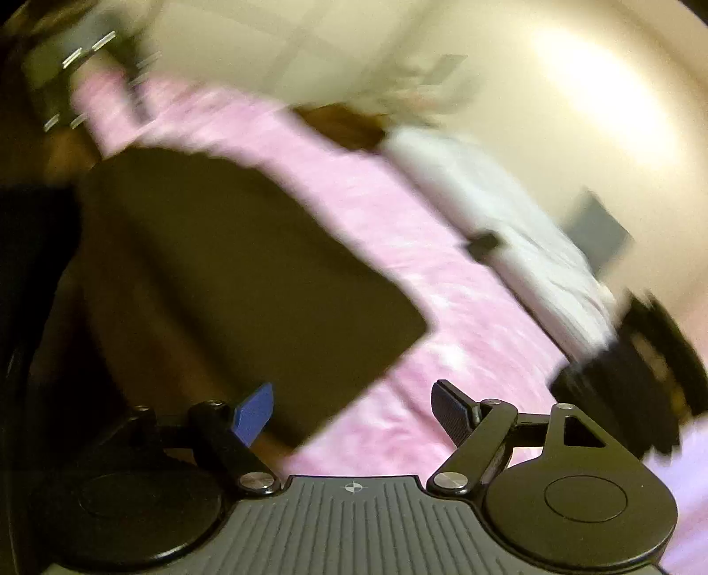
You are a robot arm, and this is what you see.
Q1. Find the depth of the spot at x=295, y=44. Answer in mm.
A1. 1406mm

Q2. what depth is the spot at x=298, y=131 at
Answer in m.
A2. 0.748m

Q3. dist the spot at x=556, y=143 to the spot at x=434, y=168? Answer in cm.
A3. 125.4cm

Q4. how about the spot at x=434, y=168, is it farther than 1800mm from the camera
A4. no

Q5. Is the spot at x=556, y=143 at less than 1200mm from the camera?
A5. no

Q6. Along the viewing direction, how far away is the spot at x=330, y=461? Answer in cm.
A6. 23.9cm

